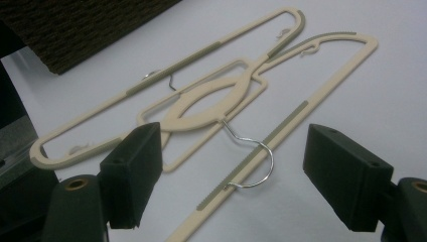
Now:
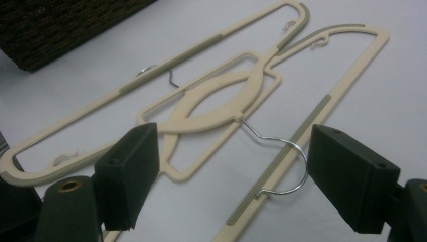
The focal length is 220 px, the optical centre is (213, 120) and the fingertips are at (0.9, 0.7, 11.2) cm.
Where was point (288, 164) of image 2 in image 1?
[257, 162]
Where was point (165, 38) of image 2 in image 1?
[171, 45]
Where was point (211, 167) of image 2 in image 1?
[193, 162]
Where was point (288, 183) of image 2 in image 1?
[255, 178]
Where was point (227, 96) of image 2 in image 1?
[215, 99]
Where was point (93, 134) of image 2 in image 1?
[102, 129]
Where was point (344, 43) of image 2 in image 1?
[333, 51]
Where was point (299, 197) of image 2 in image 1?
[262, 190]
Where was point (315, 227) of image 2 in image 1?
[271, 216]
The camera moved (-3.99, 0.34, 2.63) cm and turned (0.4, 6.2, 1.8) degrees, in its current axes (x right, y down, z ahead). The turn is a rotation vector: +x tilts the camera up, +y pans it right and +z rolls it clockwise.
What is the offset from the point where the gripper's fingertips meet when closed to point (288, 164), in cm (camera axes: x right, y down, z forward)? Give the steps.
Match in image 1: (257, 162)
Lens distortion: small
Corrected for the turn = (257, 162) rotated by (-0.4, -6.2, -1.8) degrees = (234, 162)
Disparity in x = 234 - 288 = -54 px
Pixels from centre = 234 - 213 = 21 px
Depth = (focal length * move right - pixels from centre * move ahead) / disparity = (220 * (-3.99) - 21 * 2.63) / (-54) = (-877.8 - 55.23) / (-54) = -933.03 / (-54) = 17.3 cm
Right of the camera = (x - centre x) * depth / focal length = (288 - 213) * 17.3 / 220 = 5.9 cm
Down from the camera = (y - centre y) * depth / focal length = (164 - 120) * 17.3 / 220 = 3.5 cm
Offset = (right, down, depth) - fingertips = (5.9, 3.5, 17.3) - (0.9, 0.7, 11.2) = (5.0, 2.8, 6.1) cm
Between the fingers? no
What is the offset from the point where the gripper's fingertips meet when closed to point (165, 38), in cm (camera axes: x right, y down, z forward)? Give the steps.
Match in image 1: (171, 45)
Lens distortion: small
Corrected for the turn = (171, 45) rotated by (-0.4, -6.2, -1.8) degrees = (143, 46)
Disparity in x = 143 - 165 = -22 px
Pixels from centre = 143 - 213 = -70 px
Depth = (focal length * move right - pixels from centre * move ahead) / disparity = (220 * (-3.99) - (-70) * 2.63) / (-22) = (-877.8 - (-184.1)) / (-22) = -693.7 / (-22) = 31.5 cm
Right of the camera = (x - centre x) * depth / focal length = (165 - 213) * 31.5 / 220 = -6.9 cm
Down from the camera = (y - centre y) * depth / focal length = (38 - 120) * 31.5 / 220 = -11.7 cm
Offset = (right, down, depth) - fingertips = (-6.9, -11.7, 31.5) - (0.9, 0.7, 11.2) = (-7.8, -12.4, 20.3) cm
Between the fingers? no
